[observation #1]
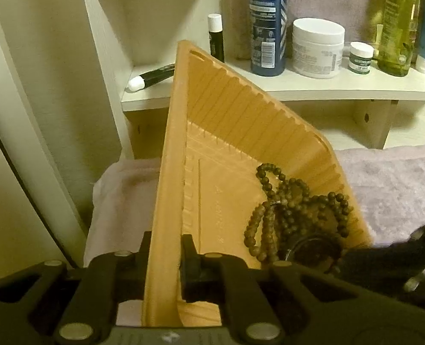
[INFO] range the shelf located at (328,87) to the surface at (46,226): 20.5 in.
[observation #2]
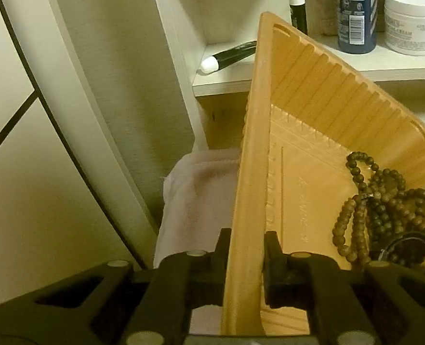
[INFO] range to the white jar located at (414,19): 10.9 in.
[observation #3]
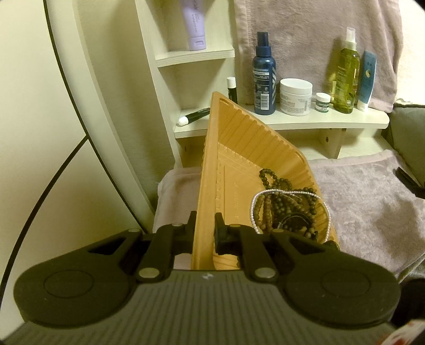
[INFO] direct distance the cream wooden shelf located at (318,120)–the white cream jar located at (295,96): 2.5 in.
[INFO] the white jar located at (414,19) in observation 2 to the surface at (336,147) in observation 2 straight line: 5.8 in.
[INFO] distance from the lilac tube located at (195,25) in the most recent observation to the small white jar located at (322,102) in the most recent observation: 10.6 in.
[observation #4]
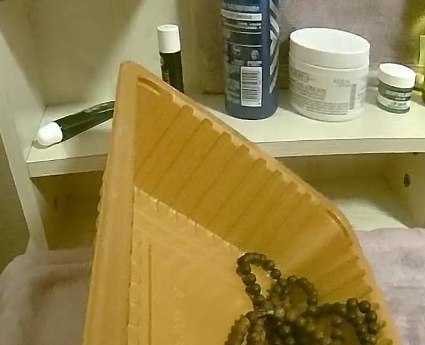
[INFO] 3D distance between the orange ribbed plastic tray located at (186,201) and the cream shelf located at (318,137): 4.3 in.
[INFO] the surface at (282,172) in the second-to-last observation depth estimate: 13.2 in.
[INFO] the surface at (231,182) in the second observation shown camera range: 14.4 in.
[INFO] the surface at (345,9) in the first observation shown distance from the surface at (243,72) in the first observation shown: 6.3 in.
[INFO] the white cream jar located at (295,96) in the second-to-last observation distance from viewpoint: 12.0 in.
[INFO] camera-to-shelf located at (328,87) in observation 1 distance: 13.0 in.
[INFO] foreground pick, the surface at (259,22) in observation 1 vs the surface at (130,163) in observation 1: The surface at (259,22) in observation 1.
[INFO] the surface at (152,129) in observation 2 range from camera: 19.9 in.
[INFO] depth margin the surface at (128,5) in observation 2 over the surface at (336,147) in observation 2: 2.1 in.
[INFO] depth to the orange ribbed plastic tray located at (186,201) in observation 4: 12.6 in.
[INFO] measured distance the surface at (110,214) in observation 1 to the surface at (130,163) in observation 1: 2.9 in.
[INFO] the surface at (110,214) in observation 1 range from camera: 13.3 in.
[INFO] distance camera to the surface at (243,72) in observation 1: 14.0 in.
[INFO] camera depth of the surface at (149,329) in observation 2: 2.6 in.
